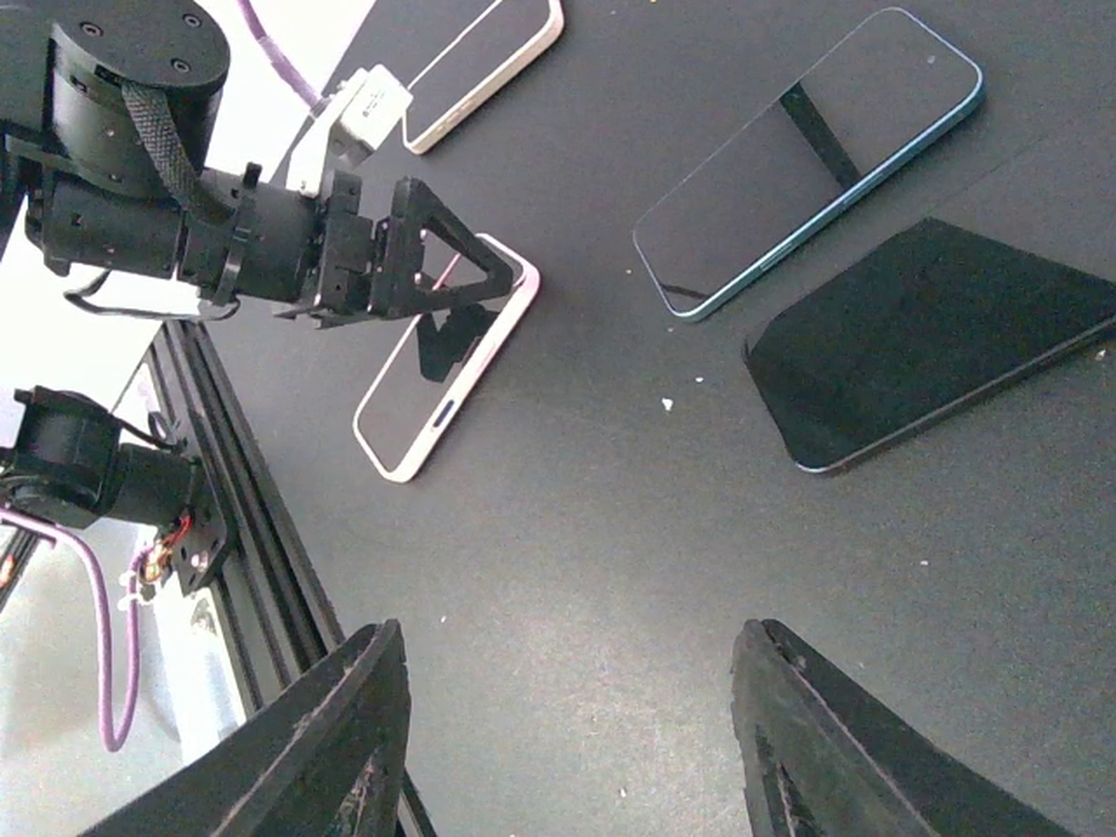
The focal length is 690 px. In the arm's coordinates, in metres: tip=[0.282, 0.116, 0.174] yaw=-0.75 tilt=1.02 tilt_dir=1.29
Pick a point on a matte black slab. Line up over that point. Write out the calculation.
Matte black slab: at (933, 340)
Spot straight below the gripper: (882, 693)
Offset right in the picture ≈ 0.039 m
Offset up in the picture ≈ 0.113 m
Picture right, in the arm's axes = (cos(yaw), sin(yaw)) = (cos(-0.75), sin(-0.75)) = (0.732, -0.682)
Picture up, in the arm's axes = (-sin(yaw), cos(yaw)) = (0.682, 0.732)
Move = offset right · picture right + offset up · picture up = 0.039 · (0.732, -0.682) + 0.113 · (0.682, 0.732) = (0.106, 0.056) m
Target = tip + move = (0.282, 0.116) + (0.106, 0.056) = (0.388, 0.172) m
Distance to move = √(0.106² + 0.056²) = 0.120 m
Lined up already (within 0.02 m)? 0.120 ≥ 0.02, so no
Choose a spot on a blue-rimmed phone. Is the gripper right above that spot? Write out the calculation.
Blue-rimmed phone: at (811, 157)
Spot straight below the gripper: (882, 693)
Offset right in the picture ≈ 0.012 m (measured parallel to the ground, though from here the point appears left of the landing spot)
Offset up in the picture ≈ 0.212 m
Picture right, in the arm's axes = (cos(yaw), sin(yaw)) = (cos(-0.75), sin(-0.75)) = (0.732, -0.682)
Picture up, in the arm's axes = (-sin(yaw), cos(yaw)) = (0.682, 0.732)
Move = offset right · picture right + offset up · picture up = 0.012 · (0.732, -0.682) + 0.212 · (0.682, 0.732) = (0.153, 0.147) m
Target = tip + move = (0.282, 0.116) + (0.153, 0.147) = (0.435, 0.263) m
Distance to move = √(0.153² + 0.147²) = 0.212 m
Lined up (within 0.02 m)? 0.212 ≥ 0.02, so no
